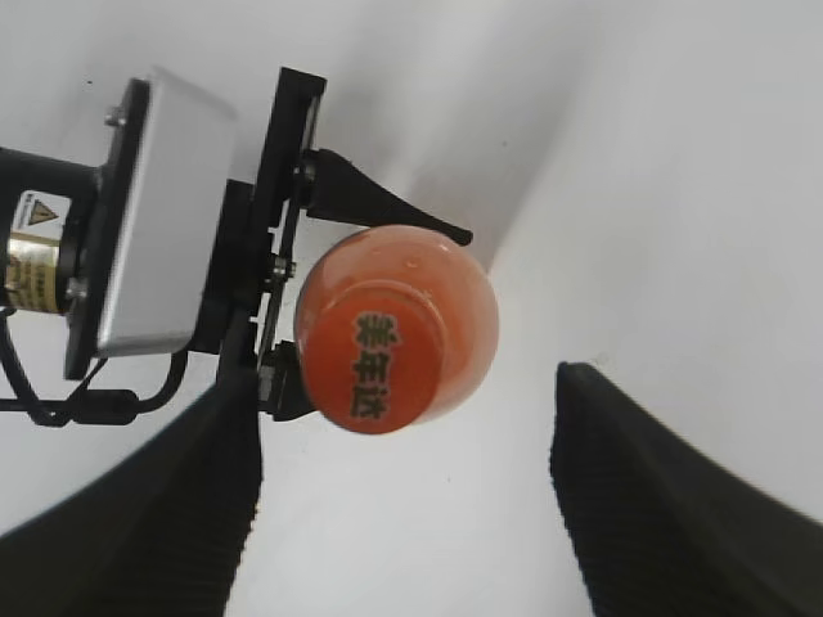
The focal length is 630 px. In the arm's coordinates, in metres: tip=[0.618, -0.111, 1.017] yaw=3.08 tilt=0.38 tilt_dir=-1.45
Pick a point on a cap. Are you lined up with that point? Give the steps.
Cap: pixel (376, 364)
Going straight down, the gripper lands at: (412, 396)
Error right in the image ≈ -0.008 m
Error up in the image ≈ 0.007 m
Image right, in the arm's axes = (cos(yaw), sin(yaw)) = (cos(3.08), sin(3.08)) = (-0.998, 0.062)
Image up, in the arm's axes = (-sin(yaw), cos(yaw)) = (-0.062, -0.998)
Move = error right × image right + error up × image up = -0.008 × (-0.998, 0.062) + 0.007 × (-0.062, -0.998) = (0.008, -0.007) m
New position = tip + move = (0.618, -0.111) + (0.008, -0.007) = (0.626, -0.118) m
Length of the move = √(0.008² + (-0.007)²) = 0.011 m
Lined up (within 0.02 m)? 0.011 < 0.02, so yes
